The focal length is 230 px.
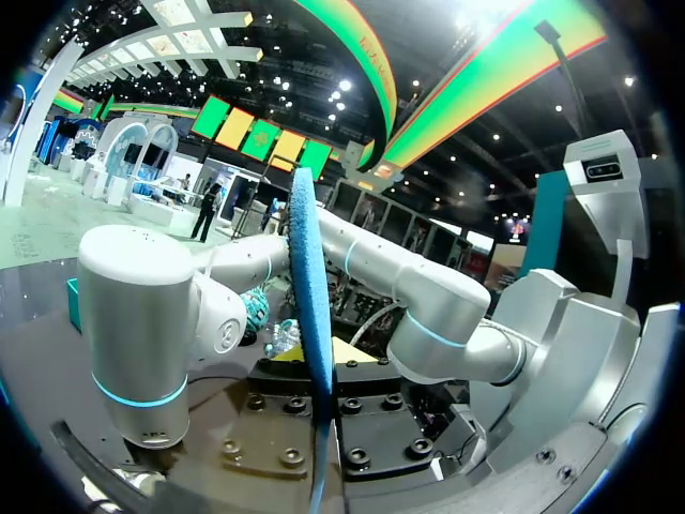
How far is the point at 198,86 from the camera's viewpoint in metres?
4.789

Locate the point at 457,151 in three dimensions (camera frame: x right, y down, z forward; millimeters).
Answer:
(3426, -2887, 5140)

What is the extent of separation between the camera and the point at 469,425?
0.692m

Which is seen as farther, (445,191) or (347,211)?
(445,191)

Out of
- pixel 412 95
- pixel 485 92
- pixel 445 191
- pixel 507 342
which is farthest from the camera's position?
pixel 445 191

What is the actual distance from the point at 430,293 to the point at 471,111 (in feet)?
16.594

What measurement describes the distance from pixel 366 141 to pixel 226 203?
482.6 centimetres

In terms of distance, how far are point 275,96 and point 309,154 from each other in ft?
7.335

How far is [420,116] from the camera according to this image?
4239 millimetres

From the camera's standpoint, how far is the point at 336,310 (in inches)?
100.26

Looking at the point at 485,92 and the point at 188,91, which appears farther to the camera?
the point at 188,91

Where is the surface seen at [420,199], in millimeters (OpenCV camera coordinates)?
(2659, -1728, 6521)

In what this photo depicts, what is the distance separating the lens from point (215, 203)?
4501mm

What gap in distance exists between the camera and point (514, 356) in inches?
11.67

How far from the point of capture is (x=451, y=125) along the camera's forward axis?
158.08 inches

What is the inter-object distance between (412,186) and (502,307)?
269.21 inches

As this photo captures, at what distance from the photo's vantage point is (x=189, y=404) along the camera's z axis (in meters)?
0.398
